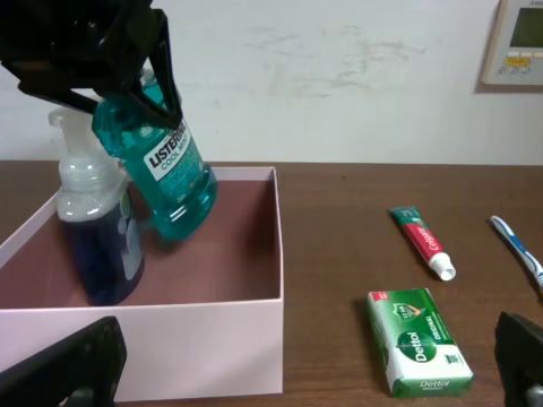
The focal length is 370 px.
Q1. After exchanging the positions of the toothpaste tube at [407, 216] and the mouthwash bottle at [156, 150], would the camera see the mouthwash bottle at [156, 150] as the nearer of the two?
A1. No.

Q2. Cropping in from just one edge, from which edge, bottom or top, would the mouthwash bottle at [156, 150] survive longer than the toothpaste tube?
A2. Bottom.

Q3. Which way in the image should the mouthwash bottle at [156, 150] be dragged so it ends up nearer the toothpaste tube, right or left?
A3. Right.

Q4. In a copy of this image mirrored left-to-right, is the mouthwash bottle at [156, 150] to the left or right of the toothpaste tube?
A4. Right.

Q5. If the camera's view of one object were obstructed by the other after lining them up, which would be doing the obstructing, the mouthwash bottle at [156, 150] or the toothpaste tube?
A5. The mouthwash bottle.

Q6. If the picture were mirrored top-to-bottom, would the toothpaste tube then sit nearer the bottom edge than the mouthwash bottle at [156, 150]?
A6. No.

